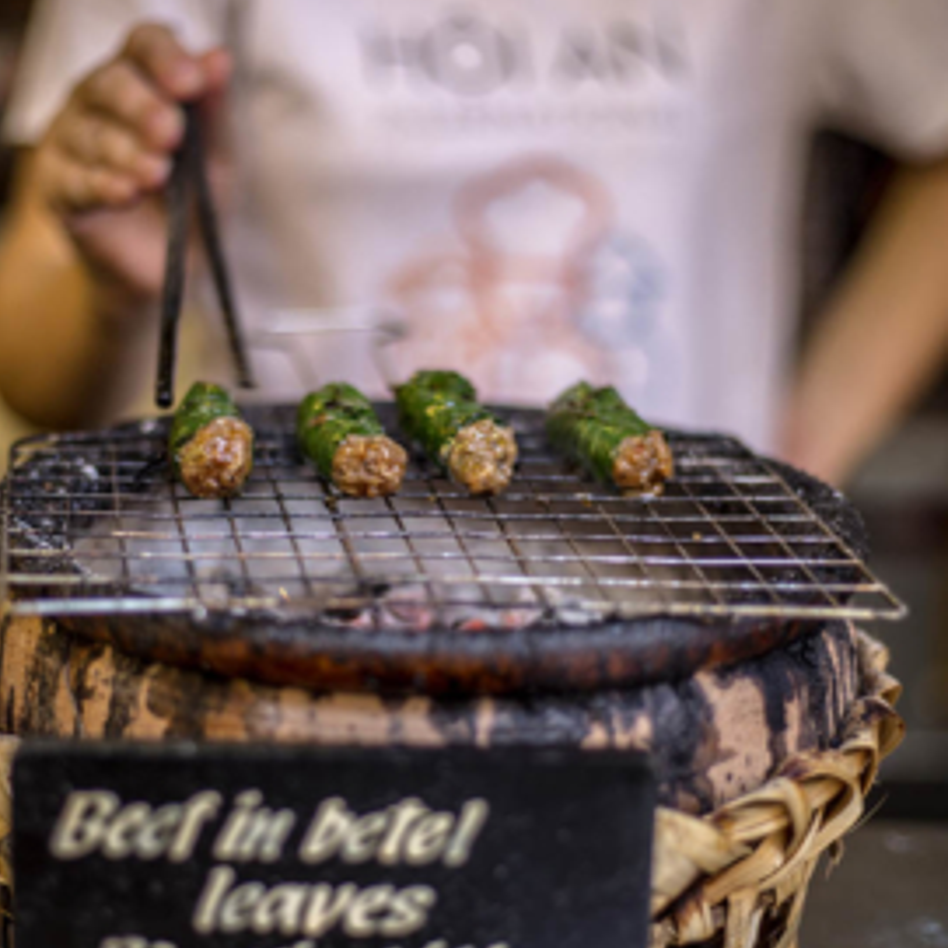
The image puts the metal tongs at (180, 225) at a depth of 96.7 centimeters.
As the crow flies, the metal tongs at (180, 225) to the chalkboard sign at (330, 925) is 33.7 centimeters.
